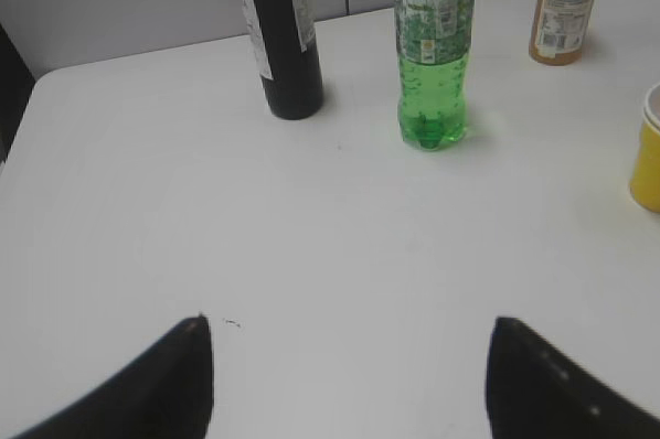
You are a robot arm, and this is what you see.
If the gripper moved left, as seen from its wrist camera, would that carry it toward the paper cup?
No.
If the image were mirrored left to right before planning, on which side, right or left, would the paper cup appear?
Left.
